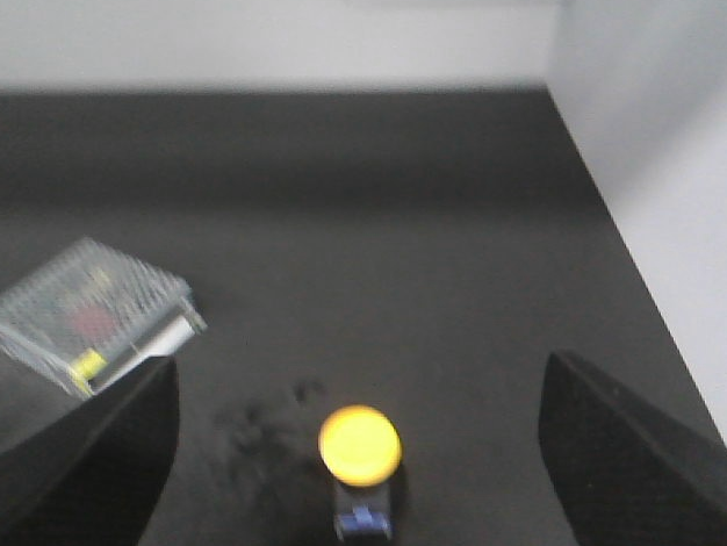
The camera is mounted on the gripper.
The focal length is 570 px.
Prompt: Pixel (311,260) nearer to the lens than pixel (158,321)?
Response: Nope

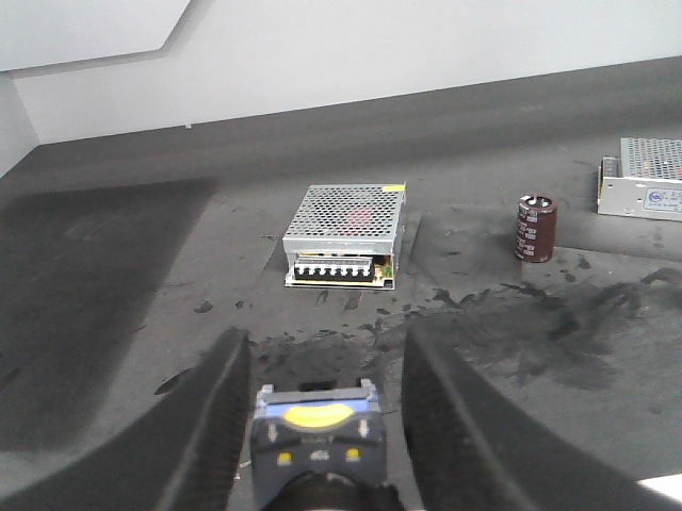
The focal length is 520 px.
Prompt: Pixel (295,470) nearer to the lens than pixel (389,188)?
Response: Yep

